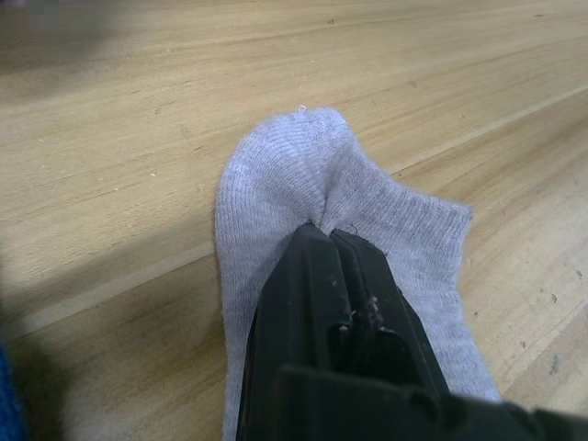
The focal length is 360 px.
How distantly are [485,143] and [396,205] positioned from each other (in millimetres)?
84

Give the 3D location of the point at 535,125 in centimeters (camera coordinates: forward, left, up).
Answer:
(17.8, -12.1, 4.7)

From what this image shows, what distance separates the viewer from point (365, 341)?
6.3cm

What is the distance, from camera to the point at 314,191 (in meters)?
0.105

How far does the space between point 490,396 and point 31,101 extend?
161 mm

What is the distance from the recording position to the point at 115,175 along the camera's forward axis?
0.112 m

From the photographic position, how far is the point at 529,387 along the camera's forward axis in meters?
0.109

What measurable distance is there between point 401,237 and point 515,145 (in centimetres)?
10.0

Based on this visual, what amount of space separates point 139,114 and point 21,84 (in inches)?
1.50

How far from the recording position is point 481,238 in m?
0.134

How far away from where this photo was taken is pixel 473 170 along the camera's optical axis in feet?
0.501

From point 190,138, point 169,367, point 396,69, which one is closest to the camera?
point 169,367

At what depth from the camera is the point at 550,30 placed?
230 millimetres

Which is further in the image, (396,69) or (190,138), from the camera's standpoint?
(396,69)

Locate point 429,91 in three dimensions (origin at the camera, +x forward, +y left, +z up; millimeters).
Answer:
(172, -65, 61)

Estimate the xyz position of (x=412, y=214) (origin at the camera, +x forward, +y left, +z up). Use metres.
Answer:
(0.109, -0.036, 0.002)

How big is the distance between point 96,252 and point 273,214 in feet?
0.160

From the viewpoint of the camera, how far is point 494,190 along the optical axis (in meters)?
0.149

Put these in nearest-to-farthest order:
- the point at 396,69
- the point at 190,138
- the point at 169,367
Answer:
the point at 169,367
the point at 190,138
the point at 396,69

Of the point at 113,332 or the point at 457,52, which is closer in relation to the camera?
the point at 113,332

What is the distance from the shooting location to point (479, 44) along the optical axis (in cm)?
20.2

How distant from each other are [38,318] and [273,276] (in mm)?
61
